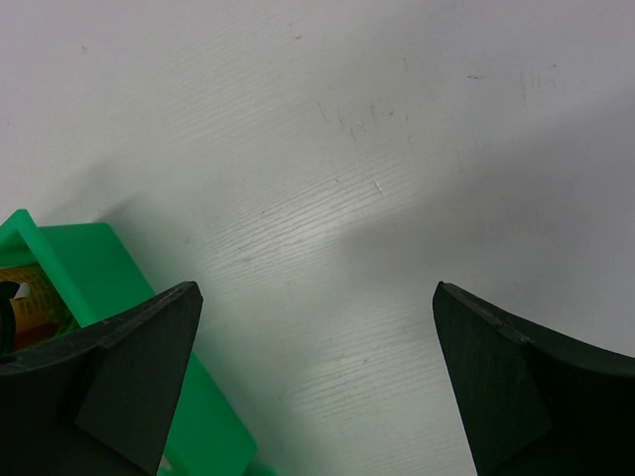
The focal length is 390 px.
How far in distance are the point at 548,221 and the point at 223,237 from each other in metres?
0.23

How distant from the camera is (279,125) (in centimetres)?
28.2

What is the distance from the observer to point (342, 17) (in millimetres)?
265

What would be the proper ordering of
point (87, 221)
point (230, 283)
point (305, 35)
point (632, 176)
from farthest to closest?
point (87, 221) → point (230, 283) → point (305, 35) → point (632, 176)

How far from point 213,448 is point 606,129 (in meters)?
0.33

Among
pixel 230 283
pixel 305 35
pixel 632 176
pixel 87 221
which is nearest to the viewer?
pixel 632 176

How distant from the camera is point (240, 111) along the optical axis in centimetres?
28.8

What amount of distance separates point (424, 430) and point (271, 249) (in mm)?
172

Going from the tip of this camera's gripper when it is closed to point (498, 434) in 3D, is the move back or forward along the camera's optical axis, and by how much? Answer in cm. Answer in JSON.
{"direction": "back", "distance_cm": 5.4}

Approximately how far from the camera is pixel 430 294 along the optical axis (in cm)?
26.9

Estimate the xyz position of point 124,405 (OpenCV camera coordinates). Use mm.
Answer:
(-45, 40, 92)

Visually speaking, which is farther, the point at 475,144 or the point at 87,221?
the point at 87,221

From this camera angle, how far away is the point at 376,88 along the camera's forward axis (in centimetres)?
26.4

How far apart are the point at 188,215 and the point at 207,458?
0.569 ft

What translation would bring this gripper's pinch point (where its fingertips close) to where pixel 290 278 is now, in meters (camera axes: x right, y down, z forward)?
(-0.018, 0.010, 0.143)

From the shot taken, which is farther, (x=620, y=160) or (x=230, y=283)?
(x=230, y=283)

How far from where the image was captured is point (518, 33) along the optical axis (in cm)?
24.1

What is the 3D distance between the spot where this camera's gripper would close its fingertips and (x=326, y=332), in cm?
14.9

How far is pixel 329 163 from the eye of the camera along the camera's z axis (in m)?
0.28

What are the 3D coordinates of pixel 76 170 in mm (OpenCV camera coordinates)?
(-200, -56, 326)

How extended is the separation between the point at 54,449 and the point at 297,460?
0.28m

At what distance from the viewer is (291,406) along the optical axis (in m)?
0.30

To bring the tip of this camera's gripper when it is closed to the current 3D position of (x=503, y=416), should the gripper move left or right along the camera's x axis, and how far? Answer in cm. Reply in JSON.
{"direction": "right", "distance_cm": 4.5}

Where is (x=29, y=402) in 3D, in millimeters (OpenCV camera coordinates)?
(-46, 27, 63)

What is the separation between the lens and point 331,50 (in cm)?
26.9

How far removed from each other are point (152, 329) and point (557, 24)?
27.8 centimetres
